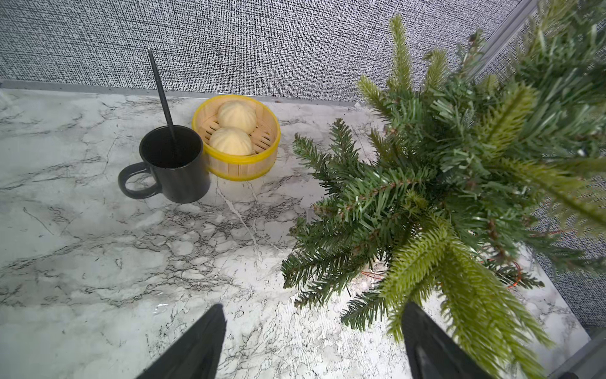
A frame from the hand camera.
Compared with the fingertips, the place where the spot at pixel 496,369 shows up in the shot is lower.
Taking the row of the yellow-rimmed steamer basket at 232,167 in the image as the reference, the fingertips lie below it.
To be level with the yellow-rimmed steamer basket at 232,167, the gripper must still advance 30 centimeters.
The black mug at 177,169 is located 29 centimeters from the end effector's fingertips.
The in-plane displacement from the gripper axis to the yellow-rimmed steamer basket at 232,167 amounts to 14 centimeters left and 5 centimeters down.
